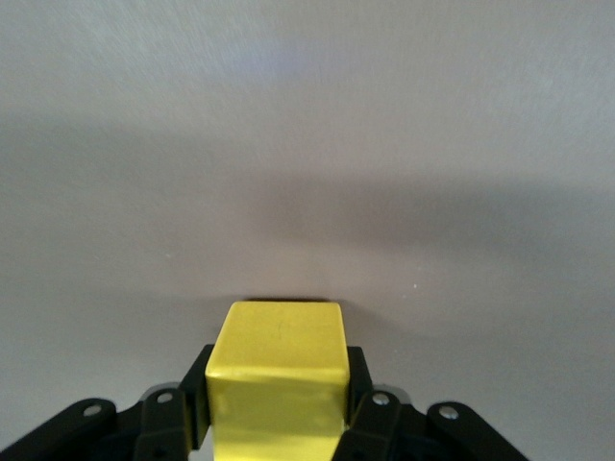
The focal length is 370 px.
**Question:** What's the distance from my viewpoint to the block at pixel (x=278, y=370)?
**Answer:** 13.0 cm

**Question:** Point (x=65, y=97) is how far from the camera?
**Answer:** 15.3 cm

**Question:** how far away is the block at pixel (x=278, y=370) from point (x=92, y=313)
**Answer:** 11.2 cm

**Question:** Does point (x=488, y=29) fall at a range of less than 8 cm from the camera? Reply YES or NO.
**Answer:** NO

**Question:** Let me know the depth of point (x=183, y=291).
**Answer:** 17.9 cm

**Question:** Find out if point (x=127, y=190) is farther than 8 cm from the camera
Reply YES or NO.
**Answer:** YES

